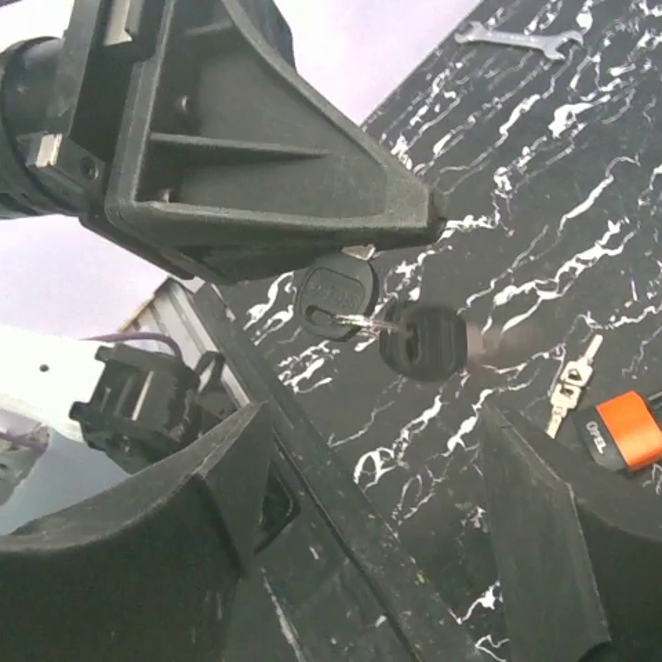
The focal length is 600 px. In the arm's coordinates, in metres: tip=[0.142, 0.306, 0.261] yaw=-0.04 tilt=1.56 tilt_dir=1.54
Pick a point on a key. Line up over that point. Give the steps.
Key: at (335, 299)
Spot straight below the gripper: (619, 622)
Error right in the picture: about -0.003 m
Error up in the picture: about 0.028 m
Picture right, in the arm's axes = (cos(yaw), sin(yaw)) = (cos(-0.04), sin(-0.04)) = (0.999, -0.040)
Picture up, in the arm's axes = (-sin(yaw), cos(yaw)) = (0.040, 0.999)
Move = error right * picture right + error up * picture up = -0.003 * (0.999, -0.040) + 0.028 * (0.040, 0.999) = (-0.002, 0.028) m
Goal = tip + move = (0.142, 0.306) + (-0.002, 0.028) = (0.140, 0.334) m
Distance to move = sqrt((-0.002)^2 + 0.028^2) = 0.028 m
Lined up to begin with (within 0.02 m)? 0.028 >= 0.02, so no
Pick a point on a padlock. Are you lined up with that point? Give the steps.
Padlock: at (624, 435)
Spot straight below the gripper: (619, 622)
Error right in the picture: about 0.031 m
Error up in the picture: about 0.091 m
Picture right, in the arm's axes = (cos(yaw), sin(yaw)) = (cos(-0.04), sin(-0.04)) = (0.999, -0.040)
Picture up, in the arm's axes = (-sin(yaw), cos(yaw)) = (0.040, 0.999)
Move = error right * picture right + error up * picture up = 0.031 * (0.999, -0.040) + 0.091 * (0.040, 0.999) = (0.035, 0.090) m
Goal = tip + move = (0.142, 0.306) + (0.035, 0.090) = (0.177, 0.396) m
Distance to move = sqrt(0.035^2 + 0.090^2) = 0.097 m
Lined up (within 0.02 m)? 0.097 >= 0.02, so no
